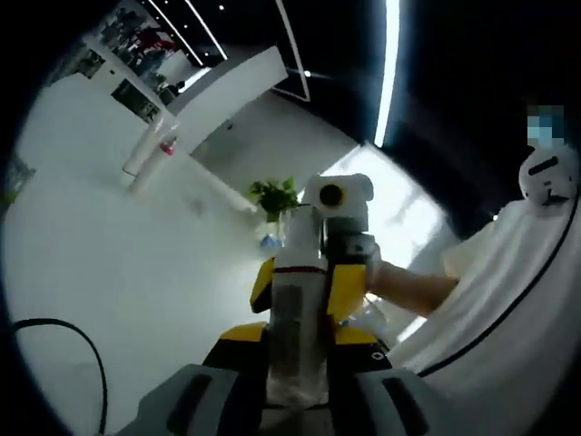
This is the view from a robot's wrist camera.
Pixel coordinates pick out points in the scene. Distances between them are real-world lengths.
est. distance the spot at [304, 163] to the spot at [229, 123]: 69.0 in
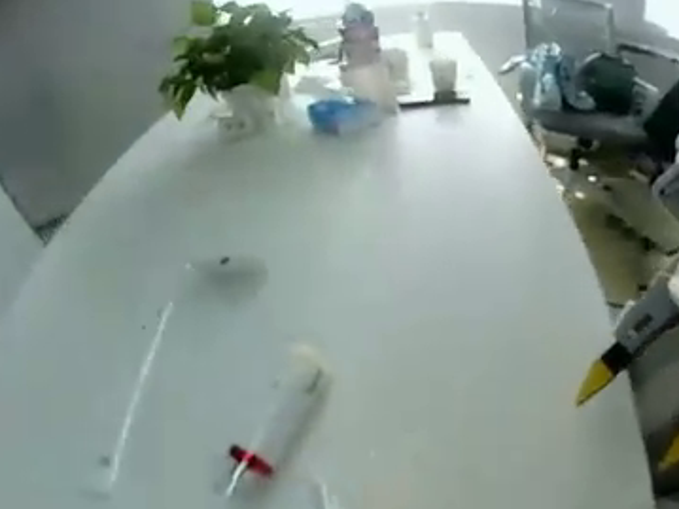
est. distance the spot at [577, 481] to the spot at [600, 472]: 1.0 in
